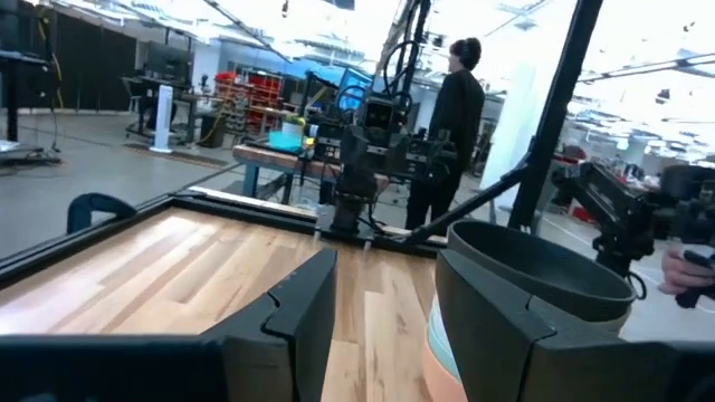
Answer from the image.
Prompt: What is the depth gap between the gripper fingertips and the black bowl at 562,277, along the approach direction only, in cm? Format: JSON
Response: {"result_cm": 20.8}

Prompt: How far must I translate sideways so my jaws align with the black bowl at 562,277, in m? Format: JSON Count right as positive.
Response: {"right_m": 0.186}

